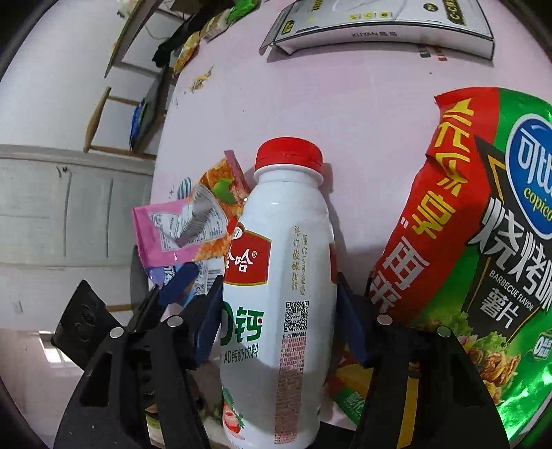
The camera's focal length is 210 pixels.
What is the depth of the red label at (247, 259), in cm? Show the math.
Actual size ≈ 2.4 cm
Edges: (245, 285), (251, 231)
Size in the image = √((251 − 245)² + (285 − 231)²) = 54 px
Distance from the camera = focal length × actual size ÷ size in the image = 210 × 2.4 ÷ 54 = 9.3 cm
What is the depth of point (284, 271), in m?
0.09
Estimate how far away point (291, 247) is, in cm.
8.9
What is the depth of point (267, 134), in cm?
15.5
